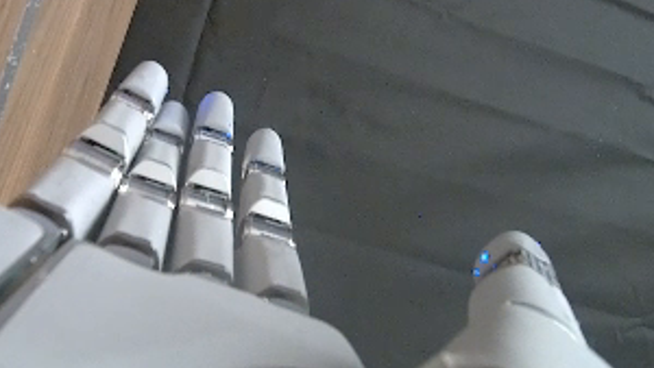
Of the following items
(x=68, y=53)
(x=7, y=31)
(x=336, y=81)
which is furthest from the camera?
(x=336, y=81)

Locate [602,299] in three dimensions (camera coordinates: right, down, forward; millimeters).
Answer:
(362, 143, 736)

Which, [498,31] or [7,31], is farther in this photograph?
[498,31]

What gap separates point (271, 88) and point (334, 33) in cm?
10.2

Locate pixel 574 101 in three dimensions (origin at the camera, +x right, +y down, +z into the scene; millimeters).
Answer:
(314, -102, 698)

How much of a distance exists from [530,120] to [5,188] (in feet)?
2.035

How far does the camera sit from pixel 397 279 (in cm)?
66.6

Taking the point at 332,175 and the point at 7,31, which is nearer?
the point at 7,31

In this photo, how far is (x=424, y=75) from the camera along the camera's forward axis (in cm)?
64.7

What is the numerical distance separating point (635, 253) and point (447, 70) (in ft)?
1.145

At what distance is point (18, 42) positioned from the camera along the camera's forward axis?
0.914ft

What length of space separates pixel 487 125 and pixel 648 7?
0.254m

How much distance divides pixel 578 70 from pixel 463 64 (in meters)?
0.156

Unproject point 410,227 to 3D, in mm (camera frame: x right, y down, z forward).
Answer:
(103, 52, 663)

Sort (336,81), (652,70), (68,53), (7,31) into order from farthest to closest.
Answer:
(652,70)
(336,81)
(68,53)
(7,31)

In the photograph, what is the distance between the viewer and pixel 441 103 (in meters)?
0.656

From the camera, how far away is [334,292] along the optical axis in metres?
0.646

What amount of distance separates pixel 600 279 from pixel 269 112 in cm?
49.6

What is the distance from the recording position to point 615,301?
74.1cm

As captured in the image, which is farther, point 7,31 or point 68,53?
point 68,53

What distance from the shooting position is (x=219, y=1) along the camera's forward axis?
573 millimetres

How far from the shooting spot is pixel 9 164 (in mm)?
329

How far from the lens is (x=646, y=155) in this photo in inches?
28.73
